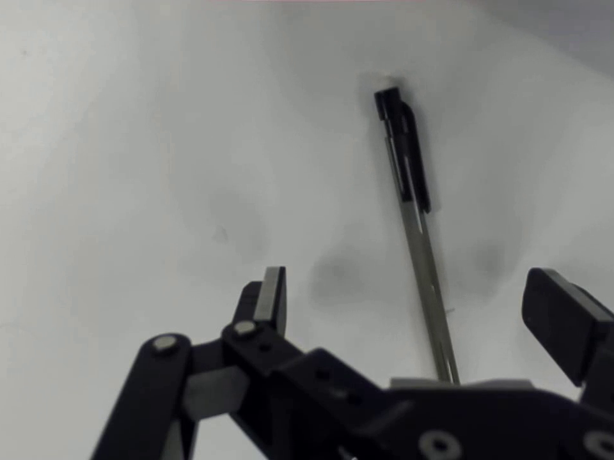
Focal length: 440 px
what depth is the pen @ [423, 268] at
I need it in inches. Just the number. 6.5
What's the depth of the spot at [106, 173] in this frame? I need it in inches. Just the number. 6.7
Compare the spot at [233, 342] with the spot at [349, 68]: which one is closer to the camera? spot at [233, 342]
